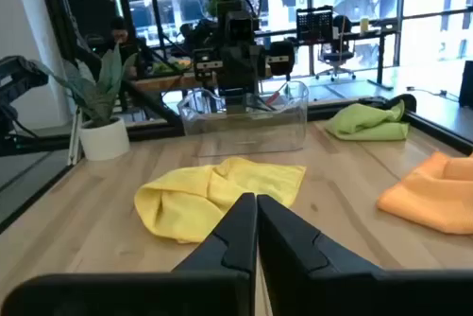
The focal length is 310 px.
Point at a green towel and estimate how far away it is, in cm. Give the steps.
Position in the image: (362, 123)
Edge pixels: (326, 124), (398, 120)
Span in pixels = sqrt((398 - 326)^2 + (124 - 120)^2) = 72 px
Physical span ≈ 14.9 cm
Distance = focal length * physical span / span in pixels = 310 * 14.9 / 72 = 64.2 cm
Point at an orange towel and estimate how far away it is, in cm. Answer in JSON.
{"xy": [463, 196], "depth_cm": 36.4}
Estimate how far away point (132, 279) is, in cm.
3.4
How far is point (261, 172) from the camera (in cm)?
51.2
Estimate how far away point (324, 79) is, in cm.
394.8
